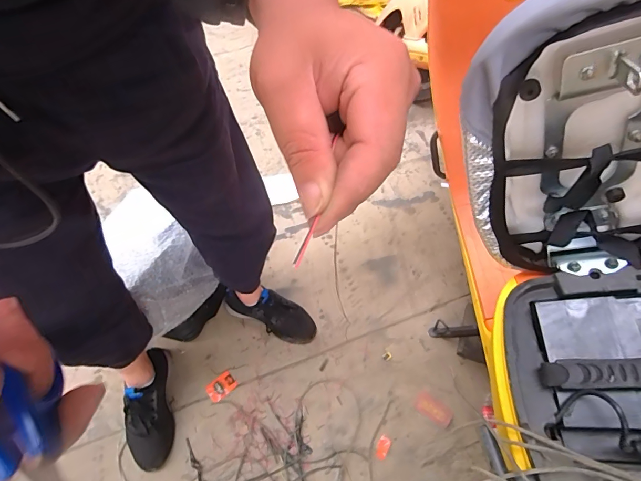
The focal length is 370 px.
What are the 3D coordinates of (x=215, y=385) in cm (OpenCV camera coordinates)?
(-27.8, 38.5, 98.8)

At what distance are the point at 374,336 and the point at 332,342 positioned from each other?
0.120m

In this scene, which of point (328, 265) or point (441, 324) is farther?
point (328, 265)

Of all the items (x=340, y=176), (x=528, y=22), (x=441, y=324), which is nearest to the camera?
(x=340, y=176)

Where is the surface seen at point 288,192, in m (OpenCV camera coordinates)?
(-0.127, -0.192, 1.492)

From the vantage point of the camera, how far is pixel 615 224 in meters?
0.507

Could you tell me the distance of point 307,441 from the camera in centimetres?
90.3

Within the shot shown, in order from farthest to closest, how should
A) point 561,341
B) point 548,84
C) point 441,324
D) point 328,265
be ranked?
point 328,265 → point 441,324 → point 561,341 → point 548,84

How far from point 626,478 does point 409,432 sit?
0.602 metres

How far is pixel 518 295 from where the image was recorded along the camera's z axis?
1.691 ft

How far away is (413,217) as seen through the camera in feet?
4.385

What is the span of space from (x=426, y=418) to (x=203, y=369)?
0.597 meters

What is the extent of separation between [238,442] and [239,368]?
0.180 meters

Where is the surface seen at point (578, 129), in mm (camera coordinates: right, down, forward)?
(292, -125, 421)

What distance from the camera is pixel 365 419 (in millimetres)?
934

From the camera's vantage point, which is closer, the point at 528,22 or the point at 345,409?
the point at 528,22

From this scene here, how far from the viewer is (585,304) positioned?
1.519ft

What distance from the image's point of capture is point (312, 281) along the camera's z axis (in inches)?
44.51

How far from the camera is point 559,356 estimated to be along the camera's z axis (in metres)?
0.448

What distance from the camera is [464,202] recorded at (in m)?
0.973

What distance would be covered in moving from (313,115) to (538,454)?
0.434 meters

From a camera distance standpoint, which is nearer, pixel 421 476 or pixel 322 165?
pixel 322 165

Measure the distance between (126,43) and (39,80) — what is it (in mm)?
85
